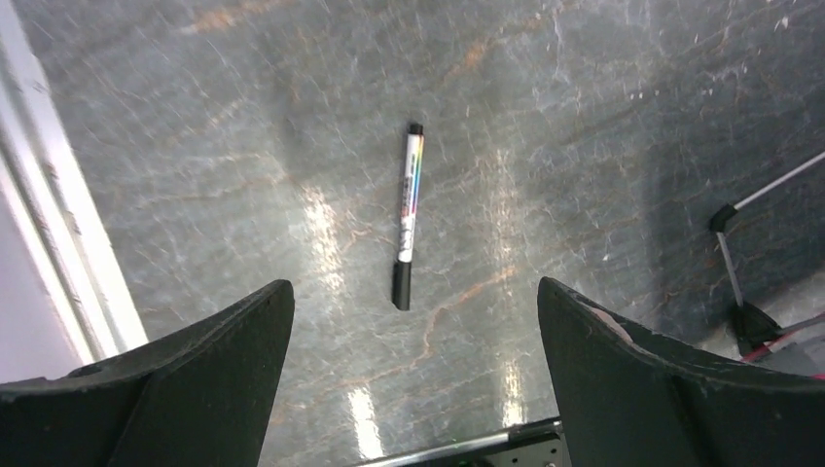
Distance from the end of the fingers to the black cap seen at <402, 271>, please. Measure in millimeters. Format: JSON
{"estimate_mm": 175}
